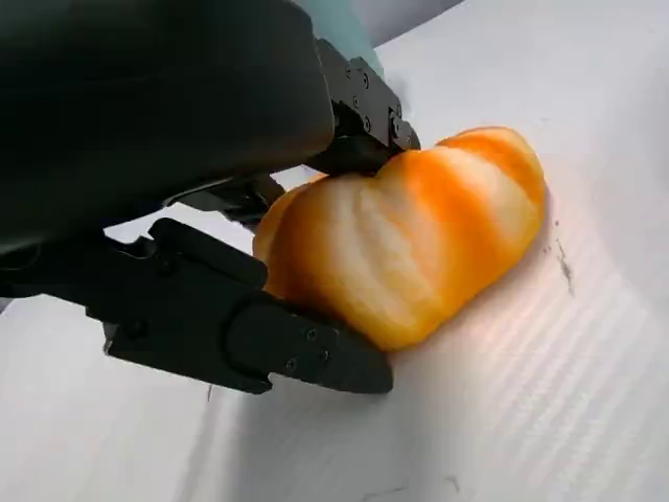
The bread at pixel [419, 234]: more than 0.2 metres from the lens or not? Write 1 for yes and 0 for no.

0

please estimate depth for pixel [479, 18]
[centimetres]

28.0 centimetres.

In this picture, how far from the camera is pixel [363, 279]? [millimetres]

114 millimetres.

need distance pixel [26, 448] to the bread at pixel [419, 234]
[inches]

10.2 inches.

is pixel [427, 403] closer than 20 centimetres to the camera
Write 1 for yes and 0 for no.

1

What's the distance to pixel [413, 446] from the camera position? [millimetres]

110 millimetres.

